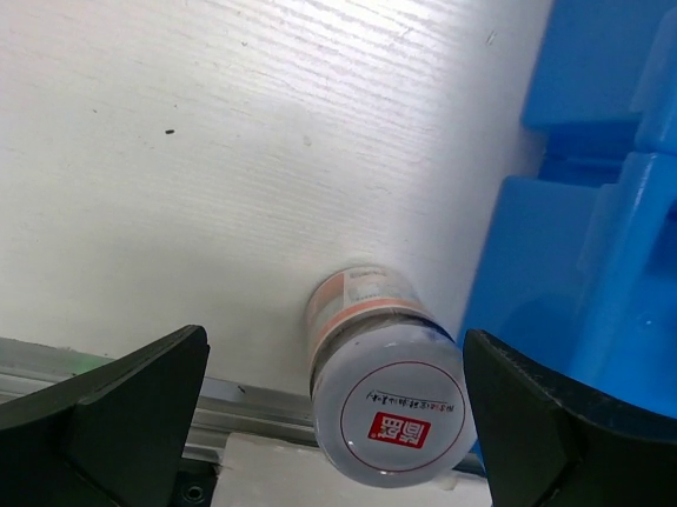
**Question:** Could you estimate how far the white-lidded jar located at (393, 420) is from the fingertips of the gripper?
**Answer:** The gap between the jaw tips and the white-lidded jar located at (393, 420) is about 3.7 cm.

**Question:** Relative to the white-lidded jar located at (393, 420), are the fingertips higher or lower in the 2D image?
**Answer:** The fingertips are higher in the 2D image.

